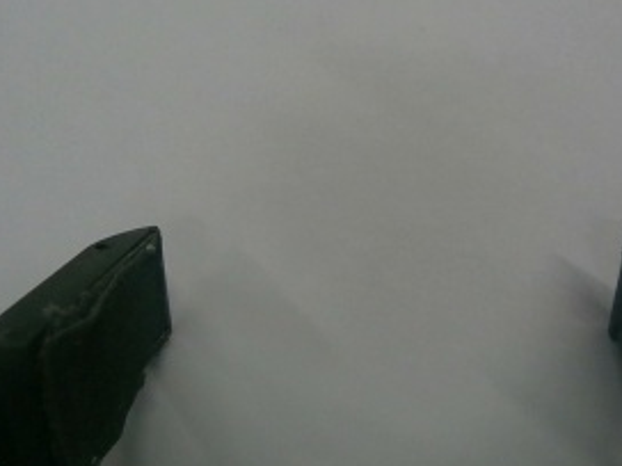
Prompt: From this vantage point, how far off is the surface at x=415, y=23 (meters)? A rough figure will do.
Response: 0.15 meters

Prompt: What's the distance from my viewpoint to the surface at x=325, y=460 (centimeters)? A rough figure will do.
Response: 11 centimeters

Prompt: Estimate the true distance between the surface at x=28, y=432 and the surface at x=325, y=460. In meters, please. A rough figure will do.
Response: 0.06 meters

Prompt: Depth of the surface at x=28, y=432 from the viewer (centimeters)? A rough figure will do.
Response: 6 centimeters

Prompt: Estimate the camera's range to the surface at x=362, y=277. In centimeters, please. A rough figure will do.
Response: 12 centimeters

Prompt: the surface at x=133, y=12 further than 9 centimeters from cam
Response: Yes

